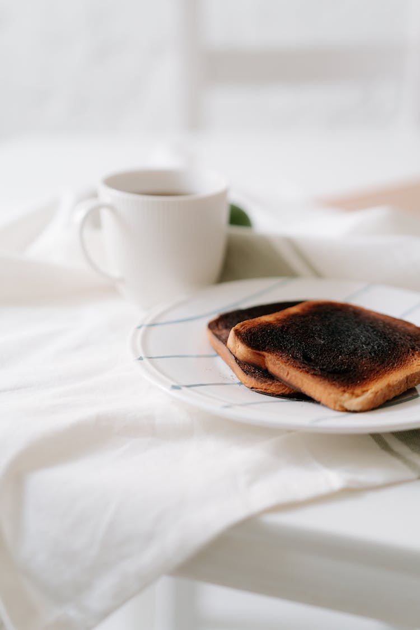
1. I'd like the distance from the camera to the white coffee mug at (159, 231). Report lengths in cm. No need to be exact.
64 cm
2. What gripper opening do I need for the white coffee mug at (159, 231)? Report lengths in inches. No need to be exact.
4 in
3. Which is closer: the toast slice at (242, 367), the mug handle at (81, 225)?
the toast slice
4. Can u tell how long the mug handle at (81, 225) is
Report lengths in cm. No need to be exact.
6 cm
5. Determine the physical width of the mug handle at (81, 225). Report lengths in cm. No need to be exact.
3 cm
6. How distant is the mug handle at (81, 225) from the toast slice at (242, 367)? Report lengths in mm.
197 mm
